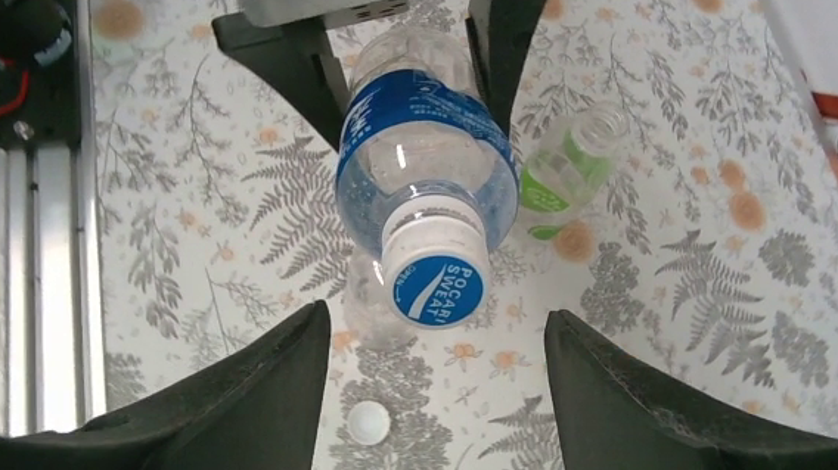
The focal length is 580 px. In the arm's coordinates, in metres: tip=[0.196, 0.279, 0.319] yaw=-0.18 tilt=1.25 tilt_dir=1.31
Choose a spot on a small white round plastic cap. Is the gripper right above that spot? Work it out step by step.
Small white round plastic cap: pixel (369, 417)
Going straight down, the gripper lands at: (427, 332)
Gap right in the image ≈ 0.013 m (measured in the arm's xy plane; from this camera angle, the point appears left of the landing spot)
Gap up in the image ≈ 0.000 m
Image right, in the arm's axes = (cos(yaw), sin(yaw)) = (cos(-0.18), sin(-0.18)) = (0.984, -0.179)
Image up, in the arm's axes = (-sin(yaw), cos(yaw)) = (0.179, 0.984)
Move = gap right × image right + gap up × image up = 0.013 × (0.984, -0.179) + 0.000 × (0.179, 0.984) = (0.013, -0.002) m
New position = tip + move = (0.196, 0.279) + (0.013, -0.002) = (0.209, 0.277) m
Length of the move = √(0.013² + (-0.002)²) = 0.013 m
Lined up (within 0.02 m)? 0.013 < 0.02, so yes
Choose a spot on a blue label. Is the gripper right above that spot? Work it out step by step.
Blue label: pixel (416, 100)
Going straight down, the gripper lands at: (427, 332)
Gap right in the image ≈ -0.005 m
Gap up in the image ≈ 0.077 m
Image right, in the arm's axes = (cos(yaw), sin(yaw)) = (cos(-0.18), sin(-0.18)) = (0.984, -0.179)
Image up, in the arm's axes = (-sin(yaw), cos(yaw)) = (0.179, 0.984)
Move = gap right × image right + gap up × image up = -0.005 × (0.984, -0.179) + 0.077 × (0.179, 0.984) = (0.009, 0.077) m
New position = tip + move = (0.196, 0.279) + (0.009, 0.077) = (0.205, 0.356) m
Length of the move = √(0.009² + 0.077²) = 0.078 m
Lined up (within 0.02 m)? 0.078 ≥ 0.02, so no
